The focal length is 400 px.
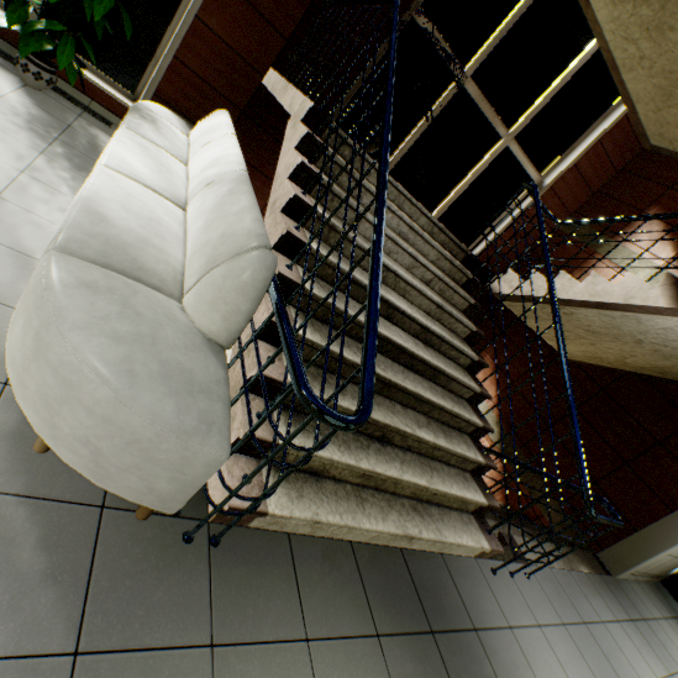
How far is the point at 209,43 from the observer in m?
4.59

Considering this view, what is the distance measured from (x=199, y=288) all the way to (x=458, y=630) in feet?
8.82

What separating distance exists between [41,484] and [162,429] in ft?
2.01

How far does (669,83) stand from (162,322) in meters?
7.37

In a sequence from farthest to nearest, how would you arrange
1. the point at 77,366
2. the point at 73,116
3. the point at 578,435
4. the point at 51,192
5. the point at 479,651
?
the point at 73,116
the point at 578,435
the point at 51,192
the point at 479,651
the point at 77,366

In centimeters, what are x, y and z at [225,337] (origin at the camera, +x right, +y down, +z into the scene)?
(-56, -1, 191)

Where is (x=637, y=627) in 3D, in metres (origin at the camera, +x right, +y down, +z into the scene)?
(3.42, 3.31, 4.83)

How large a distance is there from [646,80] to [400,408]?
20.9 ft

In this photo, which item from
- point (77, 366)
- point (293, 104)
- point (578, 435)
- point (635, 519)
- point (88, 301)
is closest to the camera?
point (77, 366)

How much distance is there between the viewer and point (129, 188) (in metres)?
2.43

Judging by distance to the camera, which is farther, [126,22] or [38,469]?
[126,22]

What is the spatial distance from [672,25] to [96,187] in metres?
6.49

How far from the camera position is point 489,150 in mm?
6723

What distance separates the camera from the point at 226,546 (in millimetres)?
1912

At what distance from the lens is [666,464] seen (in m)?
5.56

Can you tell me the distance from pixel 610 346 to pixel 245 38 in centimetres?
608

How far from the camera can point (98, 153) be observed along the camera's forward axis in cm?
392

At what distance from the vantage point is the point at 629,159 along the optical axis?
7.45 metres

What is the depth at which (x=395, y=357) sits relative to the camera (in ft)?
10.9

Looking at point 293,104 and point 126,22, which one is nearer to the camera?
point 293,104

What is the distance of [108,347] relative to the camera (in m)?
1.42

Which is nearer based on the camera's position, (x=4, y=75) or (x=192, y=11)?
(x=4, y=75)

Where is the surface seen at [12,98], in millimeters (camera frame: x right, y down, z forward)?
(-3082, -2277, 3515)
